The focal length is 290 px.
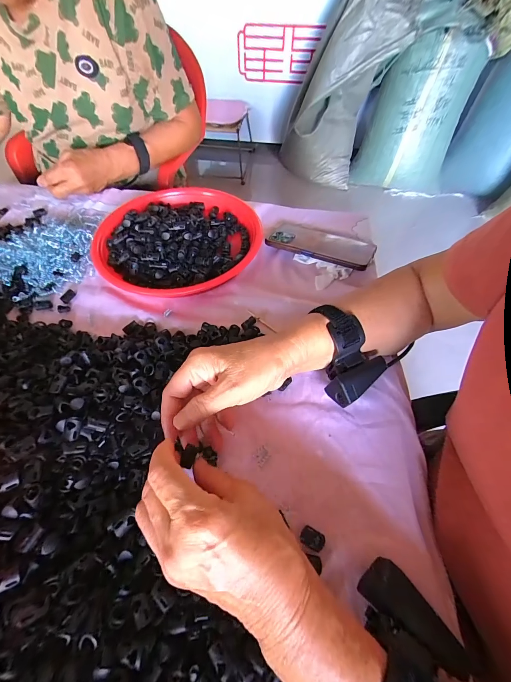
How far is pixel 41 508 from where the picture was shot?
0.230 metres

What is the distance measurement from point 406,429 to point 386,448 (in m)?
0.036

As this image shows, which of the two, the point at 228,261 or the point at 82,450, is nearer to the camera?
the point at 82,450

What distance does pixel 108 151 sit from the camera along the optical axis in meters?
0.536

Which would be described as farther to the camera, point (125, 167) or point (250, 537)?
point (125, 167)

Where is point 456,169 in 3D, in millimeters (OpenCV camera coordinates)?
(929, -792, 1328)

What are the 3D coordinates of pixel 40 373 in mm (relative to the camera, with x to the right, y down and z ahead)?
(-231, 35, 309)

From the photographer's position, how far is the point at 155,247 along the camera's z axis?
16.82 inches

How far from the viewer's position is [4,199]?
549 mm

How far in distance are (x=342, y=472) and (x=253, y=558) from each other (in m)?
0.139

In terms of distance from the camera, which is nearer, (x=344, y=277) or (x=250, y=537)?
(x=250, y=537)

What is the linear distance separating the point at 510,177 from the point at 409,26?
2.450ft

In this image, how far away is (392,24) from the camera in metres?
1.058

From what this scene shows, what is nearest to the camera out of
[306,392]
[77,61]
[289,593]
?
[289,593]

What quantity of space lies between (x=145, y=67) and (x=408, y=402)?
70.2cm

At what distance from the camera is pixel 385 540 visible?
0.252m

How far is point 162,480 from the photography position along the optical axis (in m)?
0.189

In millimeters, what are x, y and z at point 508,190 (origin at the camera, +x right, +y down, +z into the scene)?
(1149, -685, 1309)

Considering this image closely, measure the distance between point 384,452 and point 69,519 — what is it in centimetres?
29.1

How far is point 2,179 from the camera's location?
0.817 meters

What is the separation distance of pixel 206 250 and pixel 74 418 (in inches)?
11.44

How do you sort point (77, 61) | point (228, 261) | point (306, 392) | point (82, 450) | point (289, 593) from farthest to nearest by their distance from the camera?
point (77, 61), point (228, 261), point (306, 392), point (82, 450), point (289, 593)

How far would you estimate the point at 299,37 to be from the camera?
51.87 inches
